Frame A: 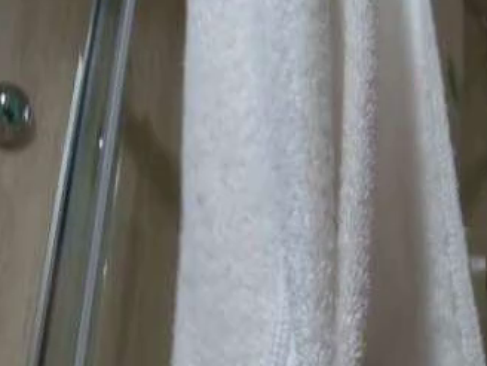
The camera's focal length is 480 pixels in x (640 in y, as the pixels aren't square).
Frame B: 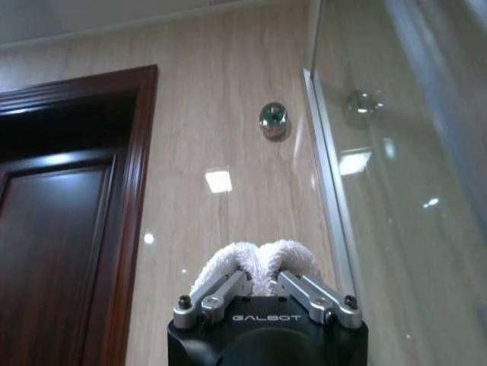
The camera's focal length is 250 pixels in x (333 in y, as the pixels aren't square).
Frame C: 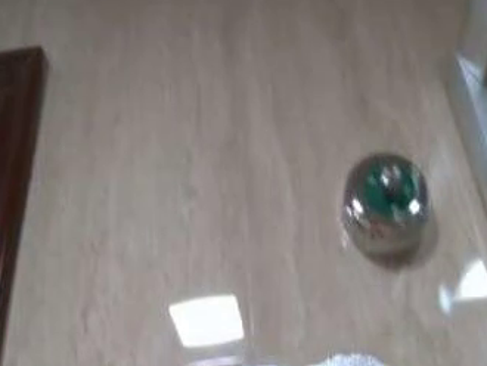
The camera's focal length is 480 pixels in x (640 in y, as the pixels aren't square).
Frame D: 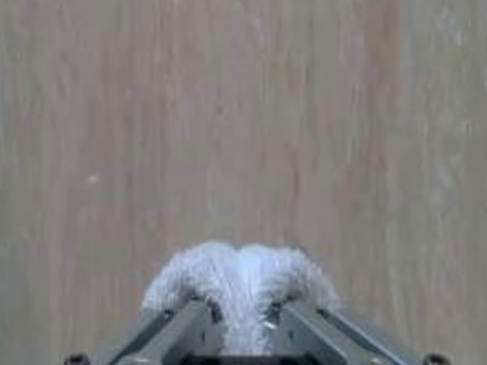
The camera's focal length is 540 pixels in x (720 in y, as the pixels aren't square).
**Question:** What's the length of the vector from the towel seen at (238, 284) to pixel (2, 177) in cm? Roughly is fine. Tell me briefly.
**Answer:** Close to 26 cm.

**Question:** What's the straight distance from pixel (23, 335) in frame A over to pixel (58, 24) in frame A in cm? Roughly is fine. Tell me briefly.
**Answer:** Around 49 cm.

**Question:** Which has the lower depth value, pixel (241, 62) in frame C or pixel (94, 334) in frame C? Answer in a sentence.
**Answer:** Pixel (94, 334) in frame C is closest.

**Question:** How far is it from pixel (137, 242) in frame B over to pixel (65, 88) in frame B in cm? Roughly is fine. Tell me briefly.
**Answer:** Looks like 61 cm.

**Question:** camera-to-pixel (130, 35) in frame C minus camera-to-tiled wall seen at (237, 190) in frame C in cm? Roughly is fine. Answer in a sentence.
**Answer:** Pixel (130, 35) in frame C is 14 cm farther back.

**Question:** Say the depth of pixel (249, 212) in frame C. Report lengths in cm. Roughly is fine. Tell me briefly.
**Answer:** Maybe 52 cm.

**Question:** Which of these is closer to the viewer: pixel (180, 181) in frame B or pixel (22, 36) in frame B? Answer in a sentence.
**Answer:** The nearer one is pixel (180, 181) in frame B.

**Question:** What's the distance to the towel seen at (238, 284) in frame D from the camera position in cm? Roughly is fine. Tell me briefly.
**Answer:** Roughly 18 cm from the viewpoint.

